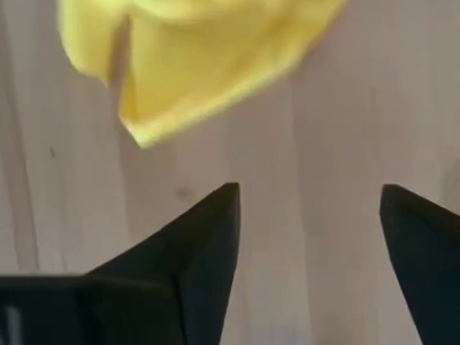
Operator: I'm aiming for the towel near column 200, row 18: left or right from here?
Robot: left
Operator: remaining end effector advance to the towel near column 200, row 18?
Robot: 7.5 in
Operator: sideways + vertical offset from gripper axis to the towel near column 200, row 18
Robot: 2.3 in to the left and 1.8 in up
